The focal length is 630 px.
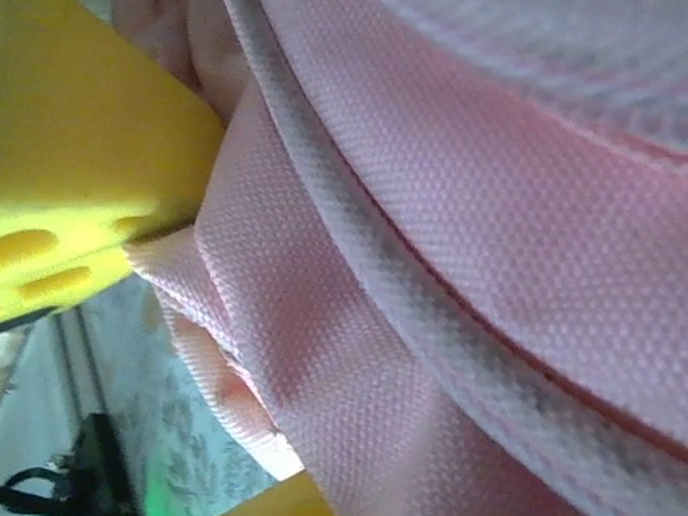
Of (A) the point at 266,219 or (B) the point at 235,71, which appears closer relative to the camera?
(A) the point at 266,219

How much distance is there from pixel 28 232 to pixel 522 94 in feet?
0.196

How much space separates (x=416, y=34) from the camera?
6.7 centimetres

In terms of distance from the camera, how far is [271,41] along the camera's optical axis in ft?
0.261

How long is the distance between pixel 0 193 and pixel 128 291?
372 millimetres

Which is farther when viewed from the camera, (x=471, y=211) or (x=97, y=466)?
(x=97, y=466)

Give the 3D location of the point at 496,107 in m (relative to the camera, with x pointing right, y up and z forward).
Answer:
(0.015, 0.015, 0.061)

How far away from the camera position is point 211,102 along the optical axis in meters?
0.102

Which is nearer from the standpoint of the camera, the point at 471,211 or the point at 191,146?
the point at 471,211

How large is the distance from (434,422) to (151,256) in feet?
0.159

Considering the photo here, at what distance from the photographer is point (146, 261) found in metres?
0.091

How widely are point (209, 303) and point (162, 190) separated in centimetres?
1.6

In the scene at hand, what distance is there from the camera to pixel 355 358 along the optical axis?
69 mm

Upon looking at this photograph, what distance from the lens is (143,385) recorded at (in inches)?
14.71

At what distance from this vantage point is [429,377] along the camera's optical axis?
63 mm

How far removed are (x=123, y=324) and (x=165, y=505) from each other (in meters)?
0.137

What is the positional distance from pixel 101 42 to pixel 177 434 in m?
0.275

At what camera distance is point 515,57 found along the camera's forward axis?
0.195 ft

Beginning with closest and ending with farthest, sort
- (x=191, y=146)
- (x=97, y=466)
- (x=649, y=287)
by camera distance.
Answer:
1. (x=649, y=287)
2. (x=191, y=146)
3. (x=97, y=466)

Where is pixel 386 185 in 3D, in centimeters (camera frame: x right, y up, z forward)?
(0.5, 0.8, 6.7)

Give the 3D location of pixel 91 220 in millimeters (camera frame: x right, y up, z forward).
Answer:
(-30, 5, 79)

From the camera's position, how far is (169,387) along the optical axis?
13.67 inches

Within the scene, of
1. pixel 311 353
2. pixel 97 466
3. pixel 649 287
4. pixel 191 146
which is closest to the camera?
pixel 649 287
